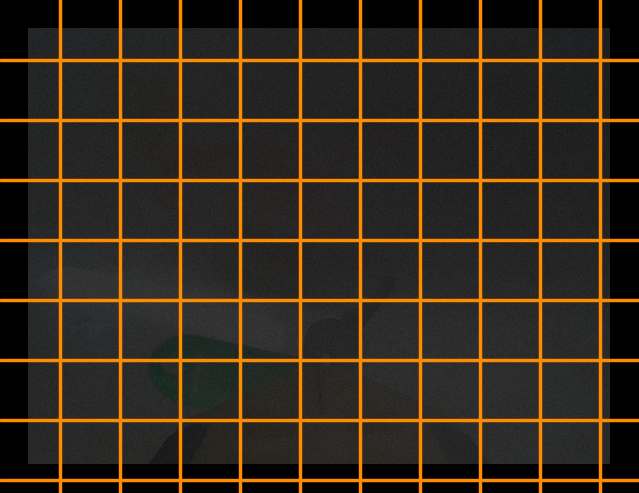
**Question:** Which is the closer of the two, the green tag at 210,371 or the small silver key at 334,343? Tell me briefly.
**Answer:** Closer: the green tag

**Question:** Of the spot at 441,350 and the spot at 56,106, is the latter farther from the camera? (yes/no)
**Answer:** no

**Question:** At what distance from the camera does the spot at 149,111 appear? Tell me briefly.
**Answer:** Somewhere near 107 mm.

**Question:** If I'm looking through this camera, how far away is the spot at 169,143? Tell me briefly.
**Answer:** About 110 mm from the camera.

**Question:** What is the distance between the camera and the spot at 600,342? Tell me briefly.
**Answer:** 141 mm from the camera.

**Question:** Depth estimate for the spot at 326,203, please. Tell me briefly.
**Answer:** 119 mm from the camera.

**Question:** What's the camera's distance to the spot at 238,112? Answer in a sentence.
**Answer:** Its depth is about 109 mm.

